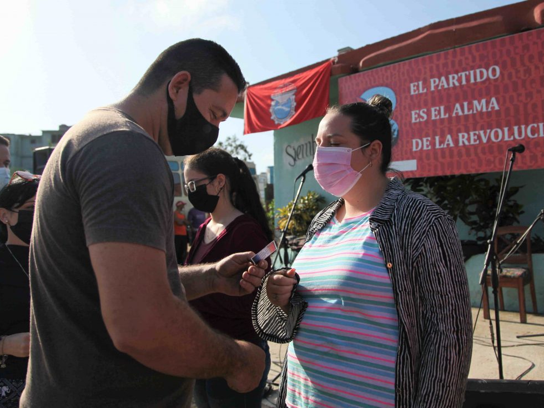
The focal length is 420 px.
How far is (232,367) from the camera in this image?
114cm

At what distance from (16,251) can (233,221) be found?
114 centimetres

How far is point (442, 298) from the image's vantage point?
141 centimetres

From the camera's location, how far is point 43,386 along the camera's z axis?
1.12 meters

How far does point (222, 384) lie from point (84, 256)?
1286 millimetres

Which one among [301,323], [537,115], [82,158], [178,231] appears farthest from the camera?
[178,231]

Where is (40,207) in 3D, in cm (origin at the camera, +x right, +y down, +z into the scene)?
(-63, 1, 114)

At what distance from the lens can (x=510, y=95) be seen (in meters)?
5.42

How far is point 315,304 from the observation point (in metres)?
1.69

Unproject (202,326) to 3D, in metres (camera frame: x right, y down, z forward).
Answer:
(-0.18, 0.31, 1.07)

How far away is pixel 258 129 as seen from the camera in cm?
850

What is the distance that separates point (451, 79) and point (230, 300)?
16.8 feet

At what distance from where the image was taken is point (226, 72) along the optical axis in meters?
1.46

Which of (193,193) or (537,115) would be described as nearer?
(193,193)

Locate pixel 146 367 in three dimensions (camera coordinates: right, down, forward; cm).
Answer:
(-34, 45, 114)

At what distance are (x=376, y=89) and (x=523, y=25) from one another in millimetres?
2108

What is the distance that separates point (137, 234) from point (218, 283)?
0.94 meters

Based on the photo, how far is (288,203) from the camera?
9.40 metres

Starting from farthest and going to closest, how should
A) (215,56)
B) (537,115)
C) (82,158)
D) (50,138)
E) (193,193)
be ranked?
1. (50,138)
2. (537,115)
3. (193,193)
4. (215,56)
5. (82,158)

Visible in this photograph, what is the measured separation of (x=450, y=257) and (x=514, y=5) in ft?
17.8

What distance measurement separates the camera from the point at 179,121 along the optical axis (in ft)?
4.45

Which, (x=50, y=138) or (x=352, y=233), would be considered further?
(x=50, y=138)

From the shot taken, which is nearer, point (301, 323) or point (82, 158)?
point (82, 158)
